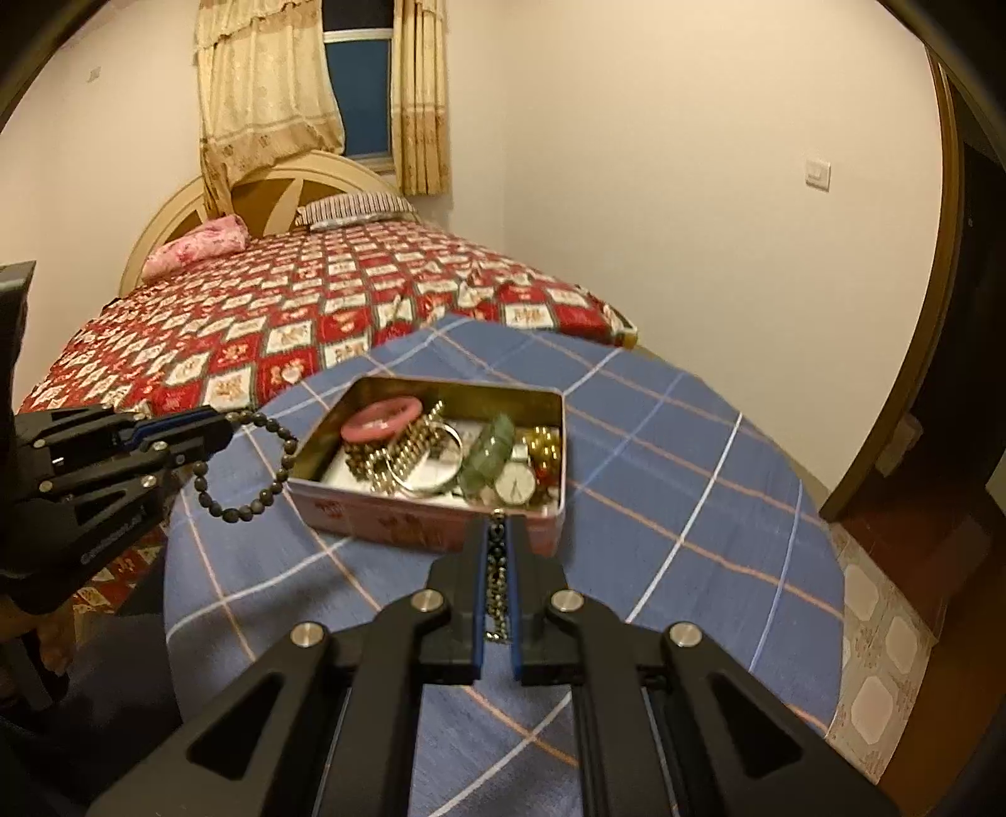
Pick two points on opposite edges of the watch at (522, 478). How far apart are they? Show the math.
Real size ≈ 2.9 cm
Edges: (502, 467), (537, 486)
Size in the image = √((537 - 502)² + (486 - 467)²) = 40 px
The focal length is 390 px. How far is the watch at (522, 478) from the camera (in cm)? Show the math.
Depth = focal length · real size / size in the image = 390 · 2.9 / 40 = 28.3 cm
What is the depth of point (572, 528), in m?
0.277
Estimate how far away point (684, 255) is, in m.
1.282
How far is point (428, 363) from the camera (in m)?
0.460
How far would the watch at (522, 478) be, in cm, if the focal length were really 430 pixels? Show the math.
Depth = focal length · real size / size in the image = 430 · 2.9 / 40 = 31.2 cm
